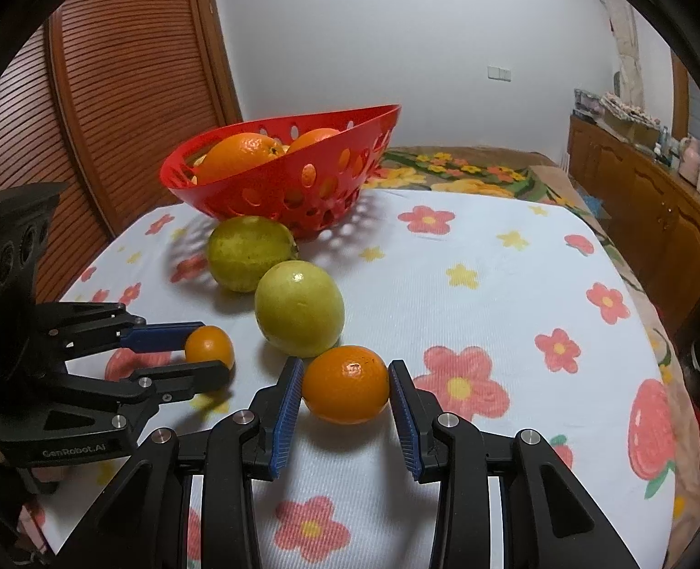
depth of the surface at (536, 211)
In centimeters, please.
25cm.
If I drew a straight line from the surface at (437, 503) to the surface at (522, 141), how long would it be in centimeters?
228cm.
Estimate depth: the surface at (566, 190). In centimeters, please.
86cm.
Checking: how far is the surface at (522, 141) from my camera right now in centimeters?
160cm.
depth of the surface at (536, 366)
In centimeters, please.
13cm.
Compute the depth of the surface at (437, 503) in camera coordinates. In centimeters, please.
9cm.
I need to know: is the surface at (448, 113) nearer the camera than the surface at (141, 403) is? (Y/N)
N.
